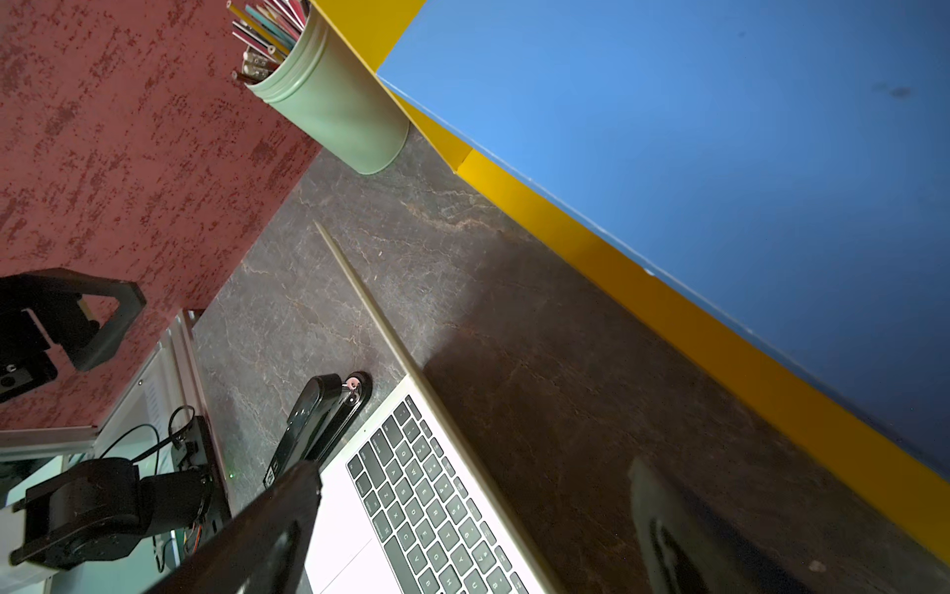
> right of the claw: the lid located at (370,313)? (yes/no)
No
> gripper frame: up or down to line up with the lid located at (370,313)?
Down
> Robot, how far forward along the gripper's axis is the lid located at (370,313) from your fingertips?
Around 28.2 cm
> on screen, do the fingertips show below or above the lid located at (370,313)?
Below
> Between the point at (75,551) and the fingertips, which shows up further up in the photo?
The fingertips
